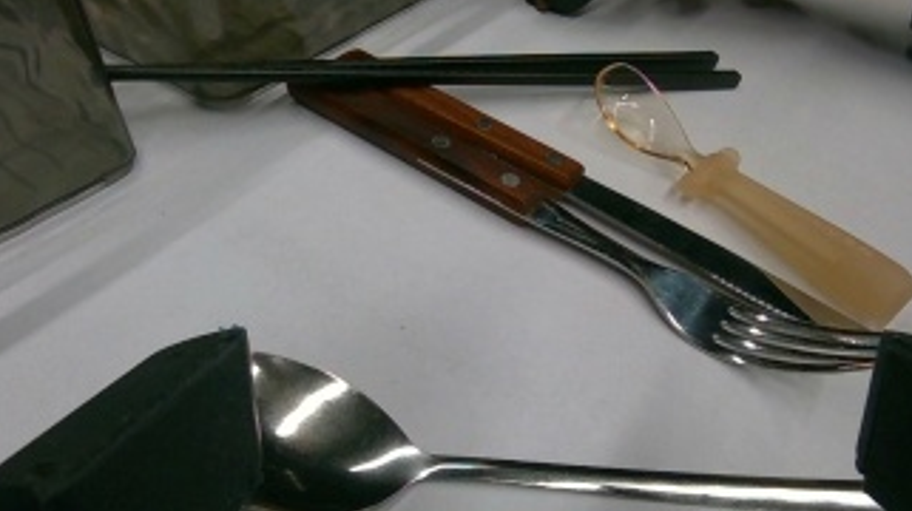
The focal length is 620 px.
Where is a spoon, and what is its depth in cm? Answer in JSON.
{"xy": [867, 288], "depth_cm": 18.1}
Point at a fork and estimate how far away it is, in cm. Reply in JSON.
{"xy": [751, 336], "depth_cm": 17.3}
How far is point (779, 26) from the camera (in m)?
0.312
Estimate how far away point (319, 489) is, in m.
0.128
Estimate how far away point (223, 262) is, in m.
0.169
